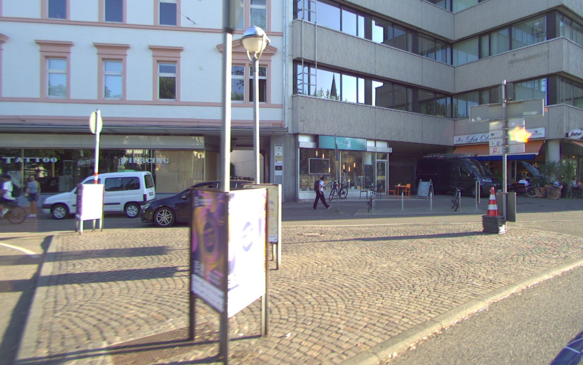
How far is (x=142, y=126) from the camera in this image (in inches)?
662

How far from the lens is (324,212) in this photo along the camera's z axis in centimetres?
1550

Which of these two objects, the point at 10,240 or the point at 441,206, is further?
the point at 441,206

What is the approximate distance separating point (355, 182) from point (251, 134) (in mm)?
7189

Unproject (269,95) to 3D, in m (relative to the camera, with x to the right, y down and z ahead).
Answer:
(-1.21, -4.53, 19.09)

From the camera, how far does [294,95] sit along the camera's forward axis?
62.9 feet

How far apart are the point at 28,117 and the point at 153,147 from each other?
607cm

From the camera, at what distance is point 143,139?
1804 cm

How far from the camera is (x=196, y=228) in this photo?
10.1m

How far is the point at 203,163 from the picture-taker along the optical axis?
18692 millimetres

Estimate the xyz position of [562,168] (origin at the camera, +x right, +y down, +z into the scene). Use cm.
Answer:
(1630, -82, 2154)

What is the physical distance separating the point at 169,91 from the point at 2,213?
453 inches

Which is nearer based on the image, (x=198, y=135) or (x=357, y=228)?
(x=357, y=228)

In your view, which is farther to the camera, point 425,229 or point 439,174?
point 439,174

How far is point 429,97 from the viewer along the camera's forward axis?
29.7 m

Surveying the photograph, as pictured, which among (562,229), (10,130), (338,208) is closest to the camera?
(562,229)

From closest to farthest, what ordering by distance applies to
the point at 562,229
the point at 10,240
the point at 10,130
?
the point at 10,240, the point at 562,229, the point at 10,130

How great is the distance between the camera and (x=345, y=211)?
15.8 m

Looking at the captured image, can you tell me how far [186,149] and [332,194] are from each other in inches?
329

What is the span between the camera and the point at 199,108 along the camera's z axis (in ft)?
61.0

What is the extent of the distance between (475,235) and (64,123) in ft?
61.0

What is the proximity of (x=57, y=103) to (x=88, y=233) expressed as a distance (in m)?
11.9

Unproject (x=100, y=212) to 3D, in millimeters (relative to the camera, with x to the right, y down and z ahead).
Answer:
(-5190, 782, 9687)
